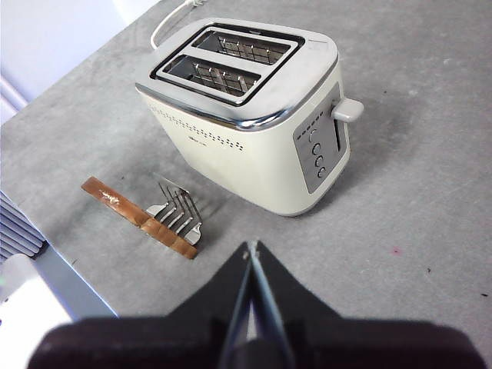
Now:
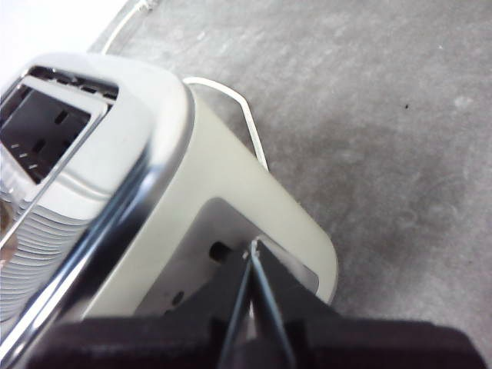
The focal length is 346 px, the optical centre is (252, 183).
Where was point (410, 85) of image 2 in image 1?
[388, 82]
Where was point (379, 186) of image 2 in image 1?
[370, 125]
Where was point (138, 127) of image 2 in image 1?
[321, 51]
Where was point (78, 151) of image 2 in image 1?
[291, 57]
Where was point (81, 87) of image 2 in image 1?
[269, 37]
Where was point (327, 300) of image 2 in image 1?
[346, 163]
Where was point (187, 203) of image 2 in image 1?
[334, 80]
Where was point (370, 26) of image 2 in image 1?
[368, 50]
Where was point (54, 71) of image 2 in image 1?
[242, 27]
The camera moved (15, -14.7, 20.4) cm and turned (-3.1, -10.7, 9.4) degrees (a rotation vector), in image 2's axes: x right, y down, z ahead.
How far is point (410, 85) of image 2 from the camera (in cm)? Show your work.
Match in image 1: (388, 82)
Lens distortion: small
With the camera's turn undone = (388, 82) rotated by (3.1, 10.7, -9.4) degrees = (450, 21)
Parallax in y = 21 - 85 = -64 px
Pixels from centre = 21 - 183 = -162 px
Depth = (focal length × move down - pixels from centre × move ahead) / parallax = (346 × (-14.7) - (-162) × 20.4) / (-64) = (-5086.2 - (-3304.8)) / (-64) = -1781.4 / (-64) = 27.8 cm
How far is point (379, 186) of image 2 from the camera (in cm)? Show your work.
Match in image 1: (370, 125)
Lens distortion: small
With the camera's turn undone = (370, 125) rotated by (3.1, 10.7, -9.4) degrees = (436, 74)
Parallax in y = 74 - 186 = -112 px
Pixels from centre = 74 - 183 = -109 px
Depth = (focal length × move down - pixels from centre × move ahead) / parallax = (346 × (-14.7) - (-109) × 20.4) / (-112) = (-5086.2 - (-2223.6)) / (-112) = -2862.6 / (-112) = 25.6 cm
